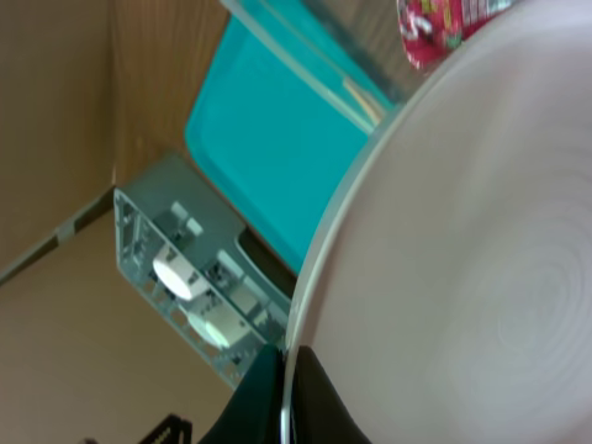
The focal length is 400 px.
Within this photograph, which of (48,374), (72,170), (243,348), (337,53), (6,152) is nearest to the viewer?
(337,53)

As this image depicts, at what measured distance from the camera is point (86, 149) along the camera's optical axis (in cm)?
71.1

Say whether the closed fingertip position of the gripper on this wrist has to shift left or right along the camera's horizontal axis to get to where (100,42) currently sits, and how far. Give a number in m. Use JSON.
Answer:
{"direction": "left", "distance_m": 0.255}

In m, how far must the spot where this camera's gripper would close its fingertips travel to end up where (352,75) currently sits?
0.268

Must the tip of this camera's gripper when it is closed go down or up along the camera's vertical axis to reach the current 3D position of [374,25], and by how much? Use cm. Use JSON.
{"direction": "up", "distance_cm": 17.1}

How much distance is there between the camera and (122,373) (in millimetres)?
1068

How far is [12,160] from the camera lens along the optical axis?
57.6 centimetres

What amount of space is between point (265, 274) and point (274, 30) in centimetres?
35.2

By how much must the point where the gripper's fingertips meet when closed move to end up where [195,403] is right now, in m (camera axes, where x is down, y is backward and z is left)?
(0.473, -1.010, 0.278)

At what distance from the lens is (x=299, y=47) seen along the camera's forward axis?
0.328 m

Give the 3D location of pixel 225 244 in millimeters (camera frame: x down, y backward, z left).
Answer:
(33, -581, 103)

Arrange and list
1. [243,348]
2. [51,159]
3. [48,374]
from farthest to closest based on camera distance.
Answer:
[48,374]
[243,348]
[51,159]

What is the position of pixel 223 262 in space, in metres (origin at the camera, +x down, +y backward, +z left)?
(0.058, -0.576, 0.104)

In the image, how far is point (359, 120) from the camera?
0.336 m

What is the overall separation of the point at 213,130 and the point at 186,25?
12.3 cm

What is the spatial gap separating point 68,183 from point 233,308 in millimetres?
451

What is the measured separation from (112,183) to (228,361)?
0.520m

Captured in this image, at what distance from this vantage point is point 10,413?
95.7cm

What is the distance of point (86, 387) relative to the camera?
102.8cm

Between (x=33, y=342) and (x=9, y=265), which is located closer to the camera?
(x=9, y=265)

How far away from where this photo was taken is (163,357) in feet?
3.664

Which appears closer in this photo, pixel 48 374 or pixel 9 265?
pixel 9 265

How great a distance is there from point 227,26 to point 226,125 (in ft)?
0.407

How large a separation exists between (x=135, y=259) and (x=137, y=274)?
0.073 meters

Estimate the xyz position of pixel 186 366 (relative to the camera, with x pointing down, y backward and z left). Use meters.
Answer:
(0.412, -1.129, 0.311)

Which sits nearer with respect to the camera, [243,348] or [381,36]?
[381,36]

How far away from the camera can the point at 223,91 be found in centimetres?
42.8
